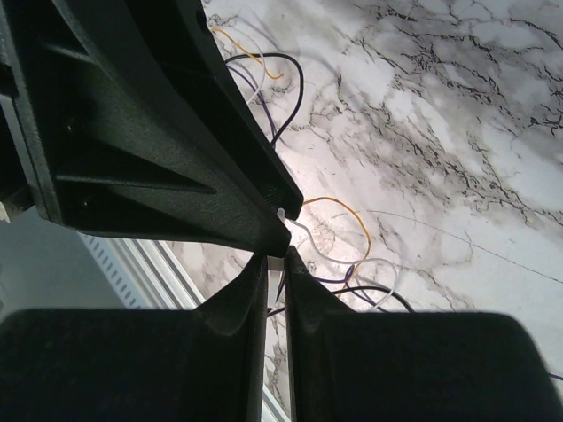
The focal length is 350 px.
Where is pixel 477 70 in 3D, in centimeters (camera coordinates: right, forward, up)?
(12.5, 21.9, 8.9)

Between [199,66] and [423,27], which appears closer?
[199,66]

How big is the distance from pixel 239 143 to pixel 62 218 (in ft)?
0.22

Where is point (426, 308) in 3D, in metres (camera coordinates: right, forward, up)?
(0.110, 0.261, -0.073)

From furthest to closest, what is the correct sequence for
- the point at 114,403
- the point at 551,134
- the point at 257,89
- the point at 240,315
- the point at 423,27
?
the point at 257,89
the point at 423,27
the point at 551,134
the point at 240,315
the point at 114,403

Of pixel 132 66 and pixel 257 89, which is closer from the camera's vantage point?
pixel 132 66

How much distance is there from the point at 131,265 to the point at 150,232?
0.33 meters

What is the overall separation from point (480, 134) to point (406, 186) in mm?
58

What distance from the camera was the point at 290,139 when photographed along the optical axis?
289 mm

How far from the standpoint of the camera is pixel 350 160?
10.58 inches

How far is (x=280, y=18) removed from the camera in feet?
0.90

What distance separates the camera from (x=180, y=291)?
0.38 metres

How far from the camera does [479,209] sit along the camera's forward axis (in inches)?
9.17

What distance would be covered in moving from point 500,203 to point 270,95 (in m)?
0.19

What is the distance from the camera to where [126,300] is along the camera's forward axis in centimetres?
43.6

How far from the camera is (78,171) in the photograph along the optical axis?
108mm

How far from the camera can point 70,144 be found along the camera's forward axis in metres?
0.11
